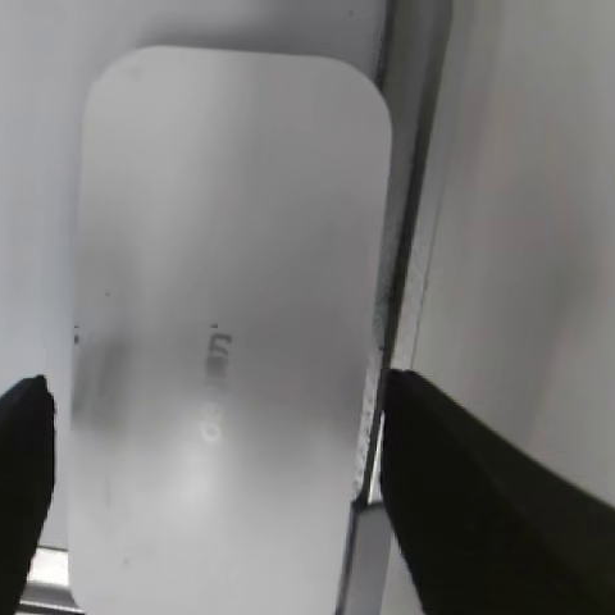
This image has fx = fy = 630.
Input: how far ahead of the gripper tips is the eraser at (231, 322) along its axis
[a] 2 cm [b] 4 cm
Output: [a]
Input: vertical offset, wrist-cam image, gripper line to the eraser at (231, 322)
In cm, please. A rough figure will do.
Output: up: 1 cm
